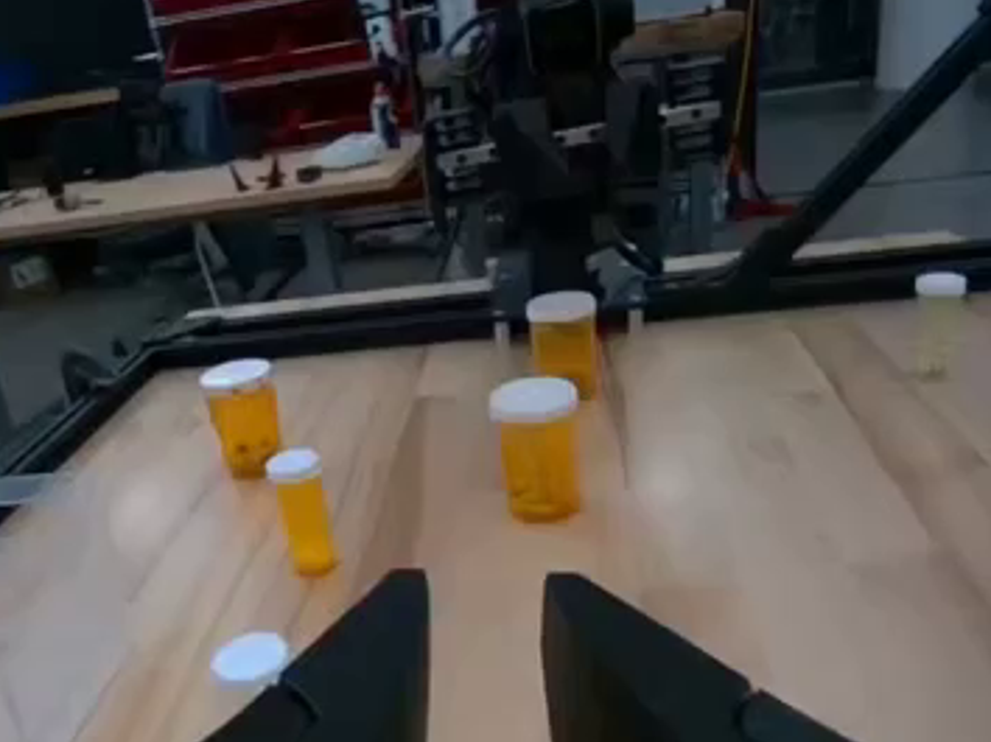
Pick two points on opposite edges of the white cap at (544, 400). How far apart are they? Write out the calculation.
Physical size ≈ 4.4 cm
Opposite edges: (491, 400), (578, 400)
Size in the image = 578 − 491 = 87 px
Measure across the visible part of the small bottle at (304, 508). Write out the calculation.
Physical size ≈ 6.7 cm
Opposite edges: (288, 449), (323, 573)
Size in the image = √((323 − 288)² + (573 − 449)²) = 129 px
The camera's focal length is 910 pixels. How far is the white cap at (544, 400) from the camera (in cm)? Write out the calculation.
Distance from the camera = focal length × physical size ÷ size in the image = 910 × 4.4 ÷ 87 = 46.0 cm
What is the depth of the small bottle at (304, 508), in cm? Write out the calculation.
Distance from the camera = focal length × physical size ÷ size in the image = 910 × 6.7 ÷ 129 = 47.3 cm
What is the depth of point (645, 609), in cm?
40.1
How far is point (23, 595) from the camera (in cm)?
48.0
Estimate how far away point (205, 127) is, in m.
2.803
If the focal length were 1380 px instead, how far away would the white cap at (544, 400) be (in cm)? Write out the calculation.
Distance from the camera = focal length × physical size ÷ size in the image = 1380 × 4.4 ÷ 87 = 69.8 cm
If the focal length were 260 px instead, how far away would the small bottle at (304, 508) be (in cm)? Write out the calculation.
Distance from the camera = focal length × physical size ÷ size in the image = 260 × 6.7 ÷ 129 = 13.5 cm
